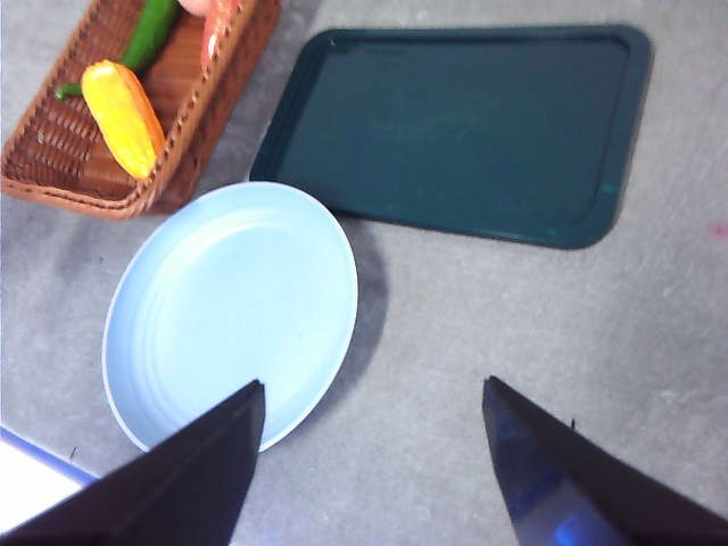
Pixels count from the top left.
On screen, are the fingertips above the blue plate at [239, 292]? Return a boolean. False.
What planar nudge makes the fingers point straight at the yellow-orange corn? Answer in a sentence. Move 0.213m to the left and 0.053m up to align with the yellow-orange corn.
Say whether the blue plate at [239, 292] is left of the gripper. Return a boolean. true
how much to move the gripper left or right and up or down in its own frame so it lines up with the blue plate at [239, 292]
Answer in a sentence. The sideways and vertical offset from the gripper's axis to the blue plate at [239, 292] is 0.099m to the left and 0.080m down.
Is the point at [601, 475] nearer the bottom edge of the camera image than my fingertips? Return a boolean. True.
